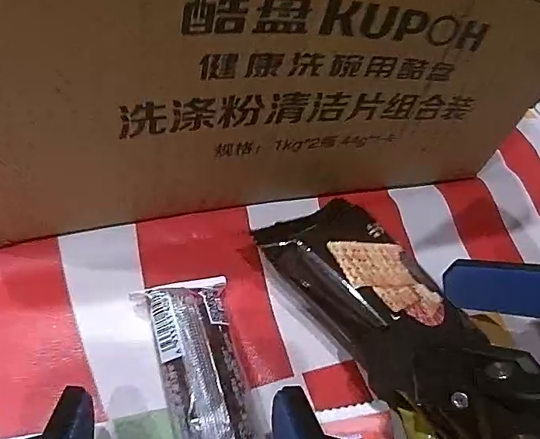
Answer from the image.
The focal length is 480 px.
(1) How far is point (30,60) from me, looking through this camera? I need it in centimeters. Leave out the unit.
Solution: 10.1
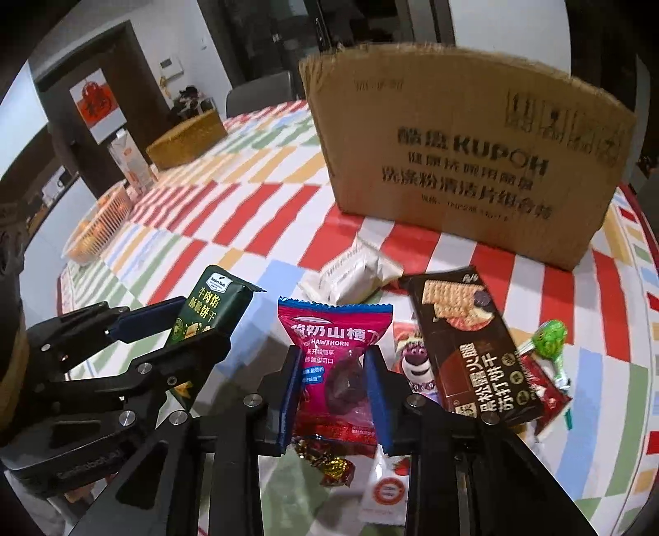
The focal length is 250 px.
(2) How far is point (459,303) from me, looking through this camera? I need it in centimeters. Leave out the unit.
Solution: 14.5
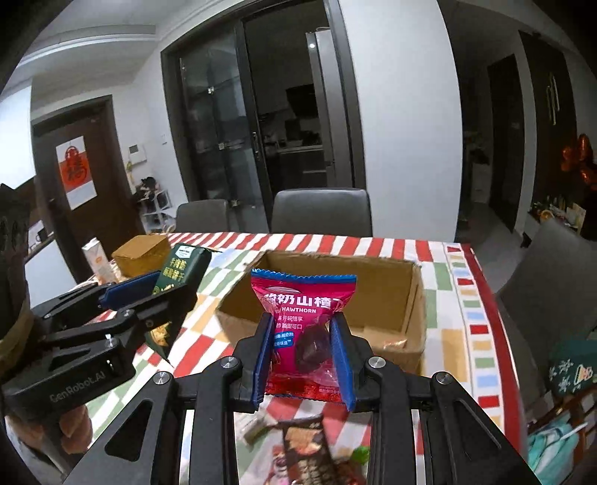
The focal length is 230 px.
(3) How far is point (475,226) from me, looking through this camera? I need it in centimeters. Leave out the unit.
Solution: 210.0
